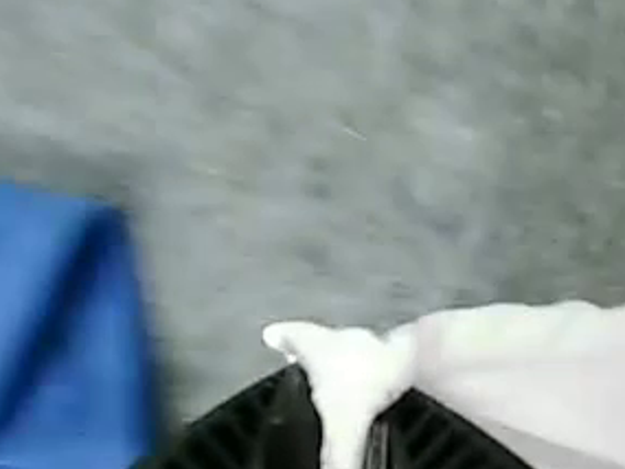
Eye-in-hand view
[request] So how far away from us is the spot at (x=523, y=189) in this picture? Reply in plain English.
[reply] 182 mm, roughly.
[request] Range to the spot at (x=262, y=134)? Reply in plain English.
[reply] I'd say 178 mm.
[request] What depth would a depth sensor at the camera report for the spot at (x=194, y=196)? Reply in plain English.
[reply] Looks like 182 mm.
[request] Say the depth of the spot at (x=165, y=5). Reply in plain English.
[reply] 170 mm, roughly.
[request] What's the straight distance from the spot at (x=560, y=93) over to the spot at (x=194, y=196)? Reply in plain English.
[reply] It's about 68 mm.
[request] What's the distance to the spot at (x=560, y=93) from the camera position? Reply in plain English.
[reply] Estimated at 175 mm.
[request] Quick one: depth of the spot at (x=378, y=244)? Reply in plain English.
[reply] Approximately 186 mm.
